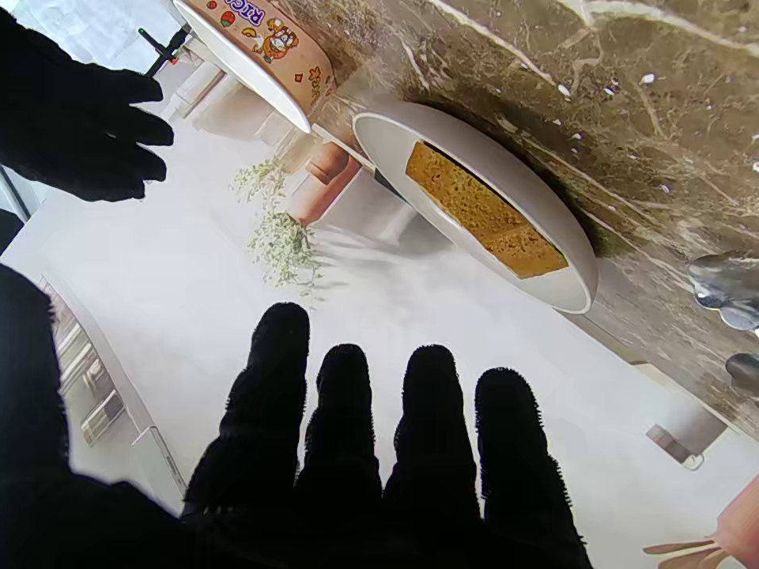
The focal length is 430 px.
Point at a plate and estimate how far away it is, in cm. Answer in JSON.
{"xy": [464, 143], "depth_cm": 26.0}
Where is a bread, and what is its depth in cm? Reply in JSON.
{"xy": [471, 202], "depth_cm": 30.4}
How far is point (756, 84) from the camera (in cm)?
13.1
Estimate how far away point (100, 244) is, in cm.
100.3
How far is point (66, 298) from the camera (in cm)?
100.2
